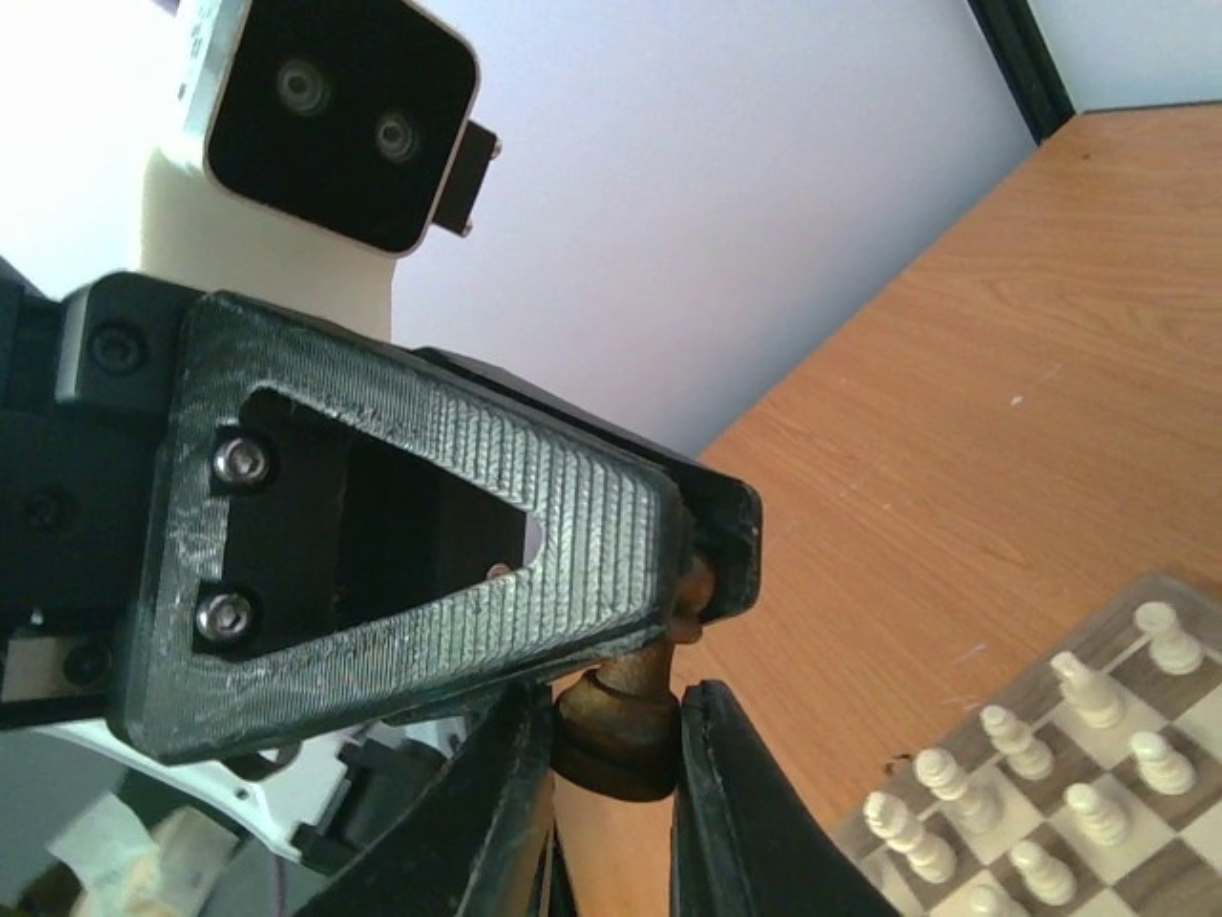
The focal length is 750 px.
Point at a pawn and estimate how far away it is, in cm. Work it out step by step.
Location: (1165, 768)
Opposite edges: (1132, 737), (1187, 792)
Span in pixels = √((1187 - 1132)² + (792 - 737)²) = 78 px
True span ≈ 2.9 cm
Distance from the camera = focal length · true span / span in pixels = 750 · 2.9 / 78 = 27.9 cm
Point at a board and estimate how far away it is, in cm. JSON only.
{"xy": [1165, 870], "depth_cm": 26.2}
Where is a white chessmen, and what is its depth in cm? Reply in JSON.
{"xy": [1028, 755], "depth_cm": 30.1}
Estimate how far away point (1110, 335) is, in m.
0.474
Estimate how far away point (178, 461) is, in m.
0.107
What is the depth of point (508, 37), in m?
0.593
